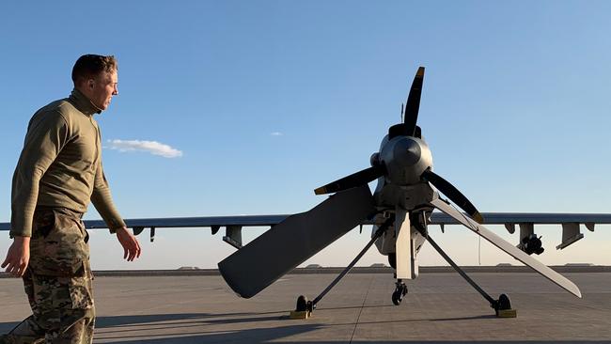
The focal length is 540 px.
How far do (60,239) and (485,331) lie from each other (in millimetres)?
6884

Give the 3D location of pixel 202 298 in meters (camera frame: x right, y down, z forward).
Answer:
(-3.21, 3.94, 16.67)

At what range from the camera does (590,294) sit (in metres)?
16.4

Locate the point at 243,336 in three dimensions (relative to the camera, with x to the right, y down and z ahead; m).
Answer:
(-0.92, 2.46, 8.04)

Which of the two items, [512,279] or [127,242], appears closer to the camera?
[127,242]

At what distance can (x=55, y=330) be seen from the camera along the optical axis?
309 cm

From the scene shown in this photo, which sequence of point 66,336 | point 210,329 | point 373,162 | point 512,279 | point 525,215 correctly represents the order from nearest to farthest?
point 66,336 → point 210,329 → point 373,162 → point 525,215 → point 512,279

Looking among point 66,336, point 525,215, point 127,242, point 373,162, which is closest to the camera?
point 66,336

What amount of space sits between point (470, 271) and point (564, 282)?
3707cm

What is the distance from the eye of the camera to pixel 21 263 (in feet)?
9.11

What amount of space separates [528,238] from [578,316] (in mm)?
7806

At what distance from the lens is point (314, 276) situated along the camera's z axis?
35.2m

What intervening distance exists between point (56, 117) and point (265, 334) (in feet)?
19.3

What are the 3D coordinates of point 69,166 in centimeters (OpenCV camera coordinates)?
(-145, -3, 329)

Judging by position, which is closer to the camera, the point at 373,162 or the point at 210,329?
the point at 210,329

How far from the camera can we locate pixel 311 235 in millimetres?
9883

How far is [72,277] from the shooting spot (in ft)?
10.3

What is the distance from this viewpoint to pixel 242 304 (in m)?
14.0

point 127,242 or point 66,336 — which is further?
point 127,242

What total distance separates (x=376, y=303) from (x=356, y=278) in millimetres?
17498

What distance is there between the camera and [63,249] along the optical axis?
10.2ft

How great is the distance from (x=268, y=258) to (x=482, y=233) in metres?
4.17

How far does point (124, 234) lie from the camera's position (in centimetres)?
374
